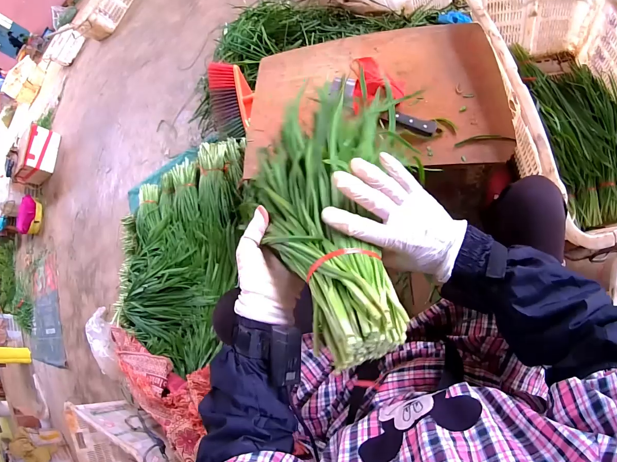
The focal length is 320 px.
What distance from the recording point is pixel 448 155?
549 millimetres

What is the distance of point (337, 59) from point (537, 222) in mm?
581

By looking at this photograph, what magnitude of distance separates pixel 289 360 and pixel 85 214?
1894mm

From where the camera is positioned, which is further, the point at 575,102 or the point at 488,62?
the point at 575,102

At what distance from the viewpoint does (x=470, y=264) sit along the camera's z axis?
300 mm

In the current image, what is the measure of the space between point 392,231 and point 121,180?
1.578m

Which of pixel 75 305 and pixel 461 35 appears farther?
pixel 75 305

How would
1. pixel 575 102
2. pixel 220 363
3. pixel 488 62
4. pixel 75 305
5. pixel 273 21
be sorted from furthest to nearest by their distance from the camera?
pixel 75 305 → pixel 273 21 → pixel 575 102 → pixel 488 62 → pixel 220 363

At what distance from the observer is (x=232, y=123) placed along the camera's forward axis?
106.1 cm

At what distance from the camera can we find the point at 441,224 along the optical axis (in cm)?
31.7

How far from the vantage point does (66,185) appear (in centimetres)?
186.2

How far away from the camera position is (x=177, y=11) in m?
1.579

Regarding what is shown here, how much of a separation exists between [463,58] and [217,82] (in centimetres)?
83.9

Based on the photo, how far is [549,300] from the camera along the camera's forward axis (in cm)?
25.2

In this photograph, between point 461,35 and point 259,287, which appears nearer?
point 259,287

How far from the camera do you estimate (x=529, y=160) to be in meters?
0.552

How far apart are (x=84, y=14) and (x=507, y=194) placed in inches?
131.85

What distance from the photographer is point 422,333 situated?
0.504 meters

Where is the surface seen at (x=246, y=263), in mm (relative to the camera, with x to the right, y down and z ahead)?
(-73, 39, 369)

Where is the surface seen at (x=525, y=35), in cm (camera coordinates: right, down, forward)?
(67.6, -59.7, 66.6)

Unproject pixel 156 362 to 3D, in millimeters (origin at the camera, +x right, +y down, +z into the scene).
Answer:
(-471, 412, 835)

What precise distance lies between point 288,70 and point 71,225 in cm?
183.1

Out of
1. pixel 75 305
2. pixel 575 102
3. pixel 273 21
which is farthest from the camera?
pixel 75 305
